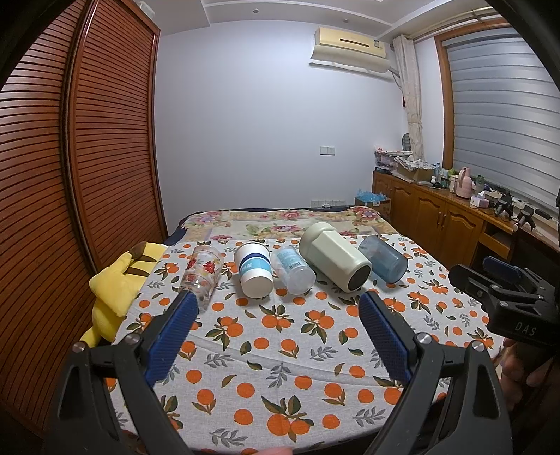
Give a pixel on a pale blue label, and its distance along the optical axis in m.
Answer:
(289, 258), 0.375 m

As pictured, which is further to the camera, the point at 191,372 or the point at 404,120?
the point at 404,120

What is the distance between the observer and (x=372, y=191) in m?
2.427

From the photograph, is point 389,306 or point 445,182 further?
point 445,182

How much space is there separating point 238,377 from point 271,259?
23.0cm

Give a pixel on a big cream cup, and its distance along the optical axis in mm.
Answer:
(335, 255), 365 mm

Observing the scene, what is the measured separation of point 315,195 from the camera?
241.3cm

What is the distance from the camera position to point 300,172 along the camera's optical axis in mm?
2291

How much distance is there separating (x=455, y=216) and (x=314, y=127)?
1.619m

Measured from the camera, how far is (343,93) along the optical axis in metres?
1.987

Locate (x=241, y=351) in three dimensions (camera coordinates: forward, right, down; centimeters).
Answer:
(24.9, -5.0, 16.3)

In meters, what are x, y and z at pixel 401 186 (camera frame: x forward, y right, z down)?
(1.841, 1.170, -0.399)

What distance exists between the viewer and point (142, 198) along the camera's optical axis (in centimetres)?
102.4

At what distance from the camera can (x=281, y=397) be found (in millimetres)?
187

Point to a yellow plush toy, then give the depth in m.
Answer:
(115, 285), 0.443 m

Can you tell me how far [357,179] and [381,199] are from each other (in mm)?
479

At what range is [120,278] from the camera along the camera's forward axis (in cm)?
47.0

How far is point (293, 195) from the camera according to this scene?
2.378 metres

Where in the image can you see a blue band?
[253, 269]

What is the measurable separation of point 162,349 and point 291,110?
233.6 centimetres

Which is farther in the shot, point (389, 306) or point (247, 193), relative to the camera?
point (247, 193)
